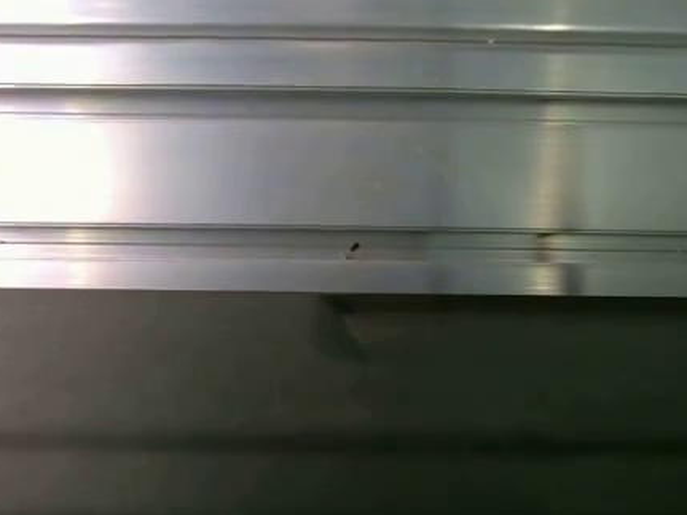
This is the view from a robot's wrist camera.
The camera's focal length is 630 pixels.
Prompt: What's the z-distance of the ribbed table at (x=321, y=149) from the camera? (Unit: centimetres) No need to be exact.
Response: approximately 19 cm

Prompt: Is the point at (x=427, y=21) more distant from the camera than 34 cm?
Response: no

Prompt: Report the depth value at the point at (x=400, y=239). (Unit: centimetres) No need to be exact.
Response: approximately 20 cm

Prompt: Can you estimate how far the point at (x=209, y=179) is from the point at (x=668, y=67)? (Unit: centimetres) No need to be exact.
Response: approximately 14 cm

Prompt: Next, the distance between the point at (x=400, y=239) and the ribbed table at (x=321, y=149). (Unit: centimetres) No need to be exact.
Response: approximately 4 cm

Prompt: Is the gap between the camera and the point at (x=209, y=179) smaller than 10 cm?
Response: no

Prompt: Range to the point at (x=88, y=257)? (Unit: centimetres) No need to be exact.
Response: approximately 20 cm

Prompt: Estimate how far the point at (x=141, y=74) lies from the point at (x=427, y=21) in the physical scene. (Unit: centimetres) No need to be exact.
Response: approximately 8 cm

